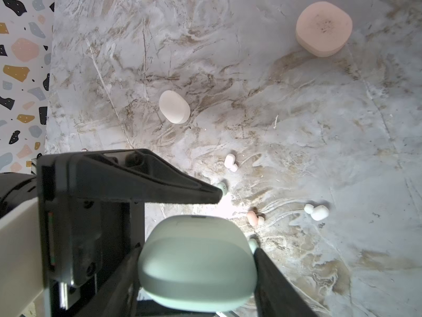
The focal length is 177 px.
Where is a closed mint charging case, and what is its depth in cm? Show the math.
Location: (194, 263)
Edges: (138, 261), (255, 265)
Apparent span = √((255 − 138)² + (265 − 261)²) = 117 px
Physical span ≈ 5.6 cm
Depth = focal length × physical span ÷ apparent span = 177 × 5.6 ÷ 117 = 8.5 cm
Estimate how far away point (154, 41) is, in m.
0.336
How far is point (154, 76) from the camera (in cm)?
34.3
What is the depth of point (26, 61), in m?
0.510
